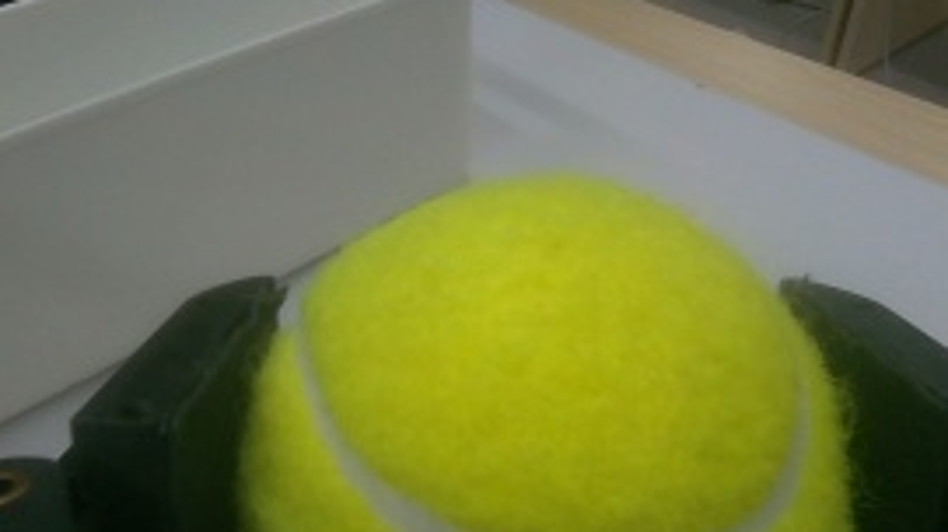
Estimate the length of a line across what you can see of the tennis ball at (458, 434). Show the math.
Physical span: about 5.1 cm
Endpoints: (246, 434), (841, 434)
Span in pixels = 841 - 246 = 595 px
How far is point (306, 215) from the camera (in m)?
0.275
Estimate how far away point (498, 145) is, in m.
0.350
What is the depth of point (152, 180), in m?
0.229
